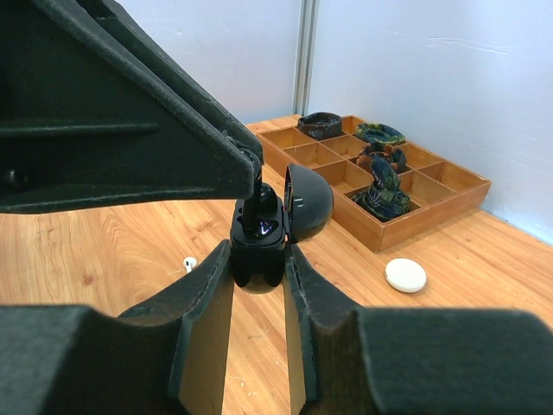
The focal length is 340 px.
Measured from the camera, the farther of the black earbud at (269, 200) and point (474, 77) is point (474, 77).
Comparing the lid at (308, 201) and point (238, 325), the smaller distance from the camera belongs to the lid at (308, 201).
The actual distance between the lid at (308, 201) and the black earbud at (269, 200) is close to 2.3 centimetres.
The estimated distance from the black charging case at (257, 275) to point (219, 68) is 73.9 centimetres.
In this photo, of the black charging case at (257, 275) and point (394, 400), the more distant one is the black charging case at (257, 275).
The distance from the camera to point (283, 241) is 11.9 centimetres.
